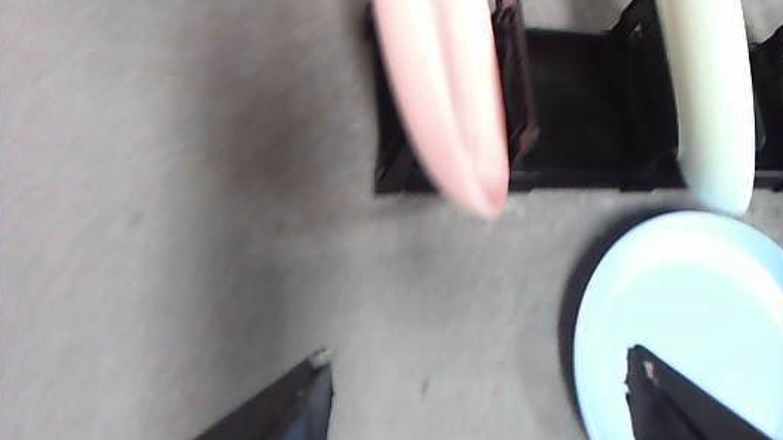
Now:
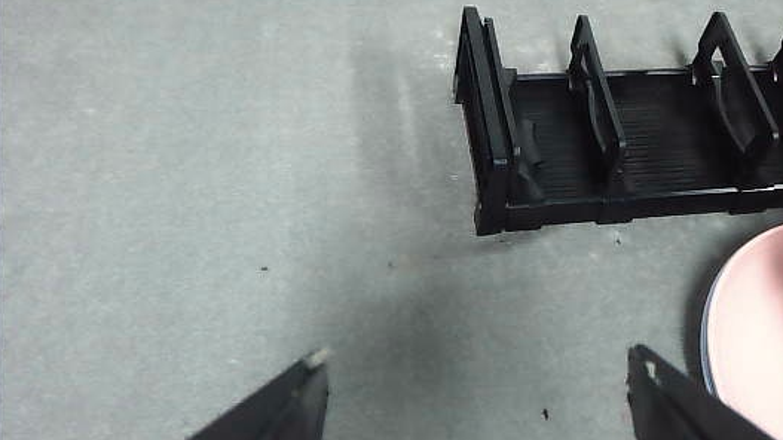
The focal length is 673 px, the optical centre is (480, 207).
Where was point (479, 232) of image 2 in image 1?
[376, 193]
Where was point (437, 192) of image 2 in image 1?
[335, 143]
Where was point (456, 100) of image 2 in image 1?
[365, 37]
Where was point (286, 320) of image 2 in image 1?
[158, 278]
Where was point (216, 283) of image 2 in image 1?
[76, 230]
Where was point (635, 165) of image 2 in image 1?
[540, 135]
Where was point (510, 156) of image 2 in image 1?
hidden
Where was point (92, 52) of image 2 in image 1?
out of view
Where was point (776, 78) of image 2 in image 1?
hidden
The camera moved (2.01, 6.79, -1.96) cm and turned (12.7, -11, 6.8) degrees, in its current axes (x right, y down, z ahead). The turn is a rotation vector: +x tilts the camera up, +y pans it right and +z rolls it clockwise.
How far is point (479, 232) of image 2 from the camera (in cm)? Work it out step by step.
In image 1: (376, 193)
Lens distortion: small
Without the rotation = (376, 193) rotated by (-12.7, 11, -6.8) degrees = (513, 348)
Shift in y = 348 - 232 = 116 px
Pixels from centre = 348 - 207 = 141 px
Depth = (focal length * move down - pixels from centre * move ahead) / shift = (673 * 6.79 - 141 * (-1.96)) / 116 = (4569.67 - (-276.36)) / 116 = 4846.03 / 116 = 41.8 cm
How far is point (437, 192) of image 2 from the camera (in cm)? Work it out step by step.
In image 1: (335, 143)
Lens distortion: small
Without the rotation = (335, 143) rotated by (-12.7, 11, -6.8) degrees = (469, 302)
Shift in y = 302 - 192 = 110 px
Pixels from centre = 302 - 207 = 95 px
Depth = (focal length * move down - pixels from centre * move ahead) / shift = (673 * 6.79 - 95 * (-1.96)) / 110 = (4569.67 - (-186.2)) / 110 = 4755.87 / 110 = 43.2 cm
